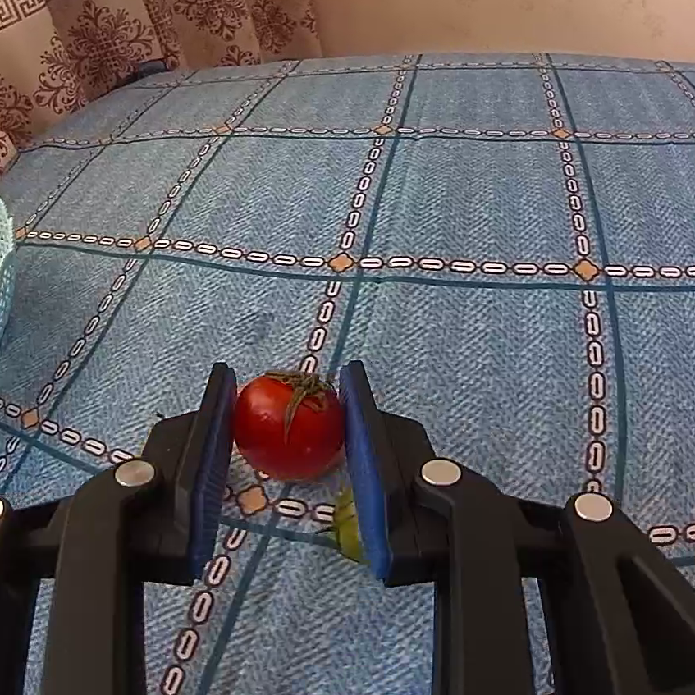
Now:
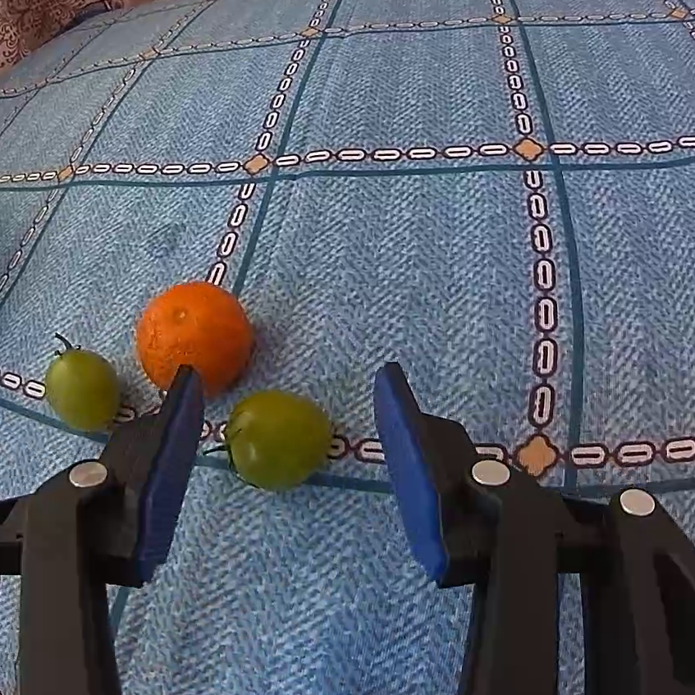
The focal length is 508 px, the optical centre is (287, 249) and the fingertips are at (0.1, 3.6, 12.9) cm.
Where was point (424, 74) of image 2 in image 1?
[494, 188]
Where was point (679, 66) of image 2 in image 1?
out of view
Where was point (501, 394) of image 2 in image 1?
[559, 487]
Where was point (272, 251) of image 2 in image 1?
[360, 350]
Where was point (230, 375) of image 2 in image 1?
[325, 462]
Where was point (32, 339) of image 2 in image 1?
[117, 409]
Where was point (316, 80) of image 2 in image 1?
[394, 183]
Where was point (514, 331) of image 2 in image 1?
[570, 434]
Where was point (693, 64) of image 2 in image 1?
out of view
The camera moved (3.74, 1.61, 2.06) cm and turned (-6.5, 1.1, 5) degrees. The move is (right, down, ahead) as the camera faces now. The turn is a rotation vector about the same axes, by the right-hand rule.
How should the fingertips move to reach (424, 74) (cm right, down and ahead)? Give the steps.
In image 1: (494, 188)
Lens distortion: too large to triangulate
Depth by eye: about 25.1 cm
Right of the camera: about 7.3 cm
Down from the camera: about -9.3 cm
Offset = (right, down, depth) - fingertips = (7.3, -9.3, 25.1) - (0.1, 3.6, 12.9) = (7.2, -12.9, 12.2) cm
Between the fingers? no
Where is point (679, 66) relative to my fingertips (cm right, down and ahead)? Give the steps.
In image 1: out of view, so can't triangulate
Depth by eye: about 19.8 cm
Right of the camera: about 21.1 cm
Down from the camera: about -9.8 cm
Offset = (right, down, depth) - fingertips = (21.1, -9.8, 19.8) - (0.1, 3.6, 12.9) = (21.0, -13.4, 6.9) cm
Between the fingers? no
